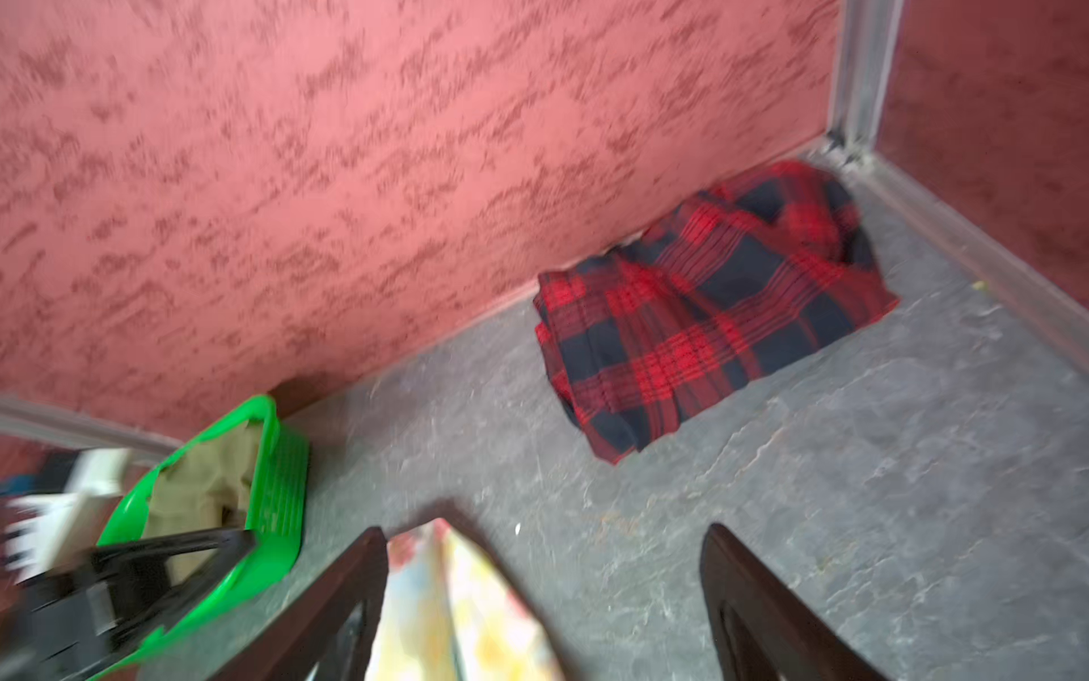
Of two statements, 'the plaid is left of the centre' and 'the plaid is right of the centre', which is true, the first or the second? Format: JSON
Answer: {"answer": "the second"}
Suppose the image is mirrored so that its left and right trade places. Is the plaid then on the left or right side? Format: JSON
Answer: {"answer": "left"}
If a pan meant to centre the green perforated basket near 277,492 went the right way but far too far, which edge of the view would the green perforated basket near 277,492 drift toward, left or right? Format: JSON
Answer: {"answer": "right"}
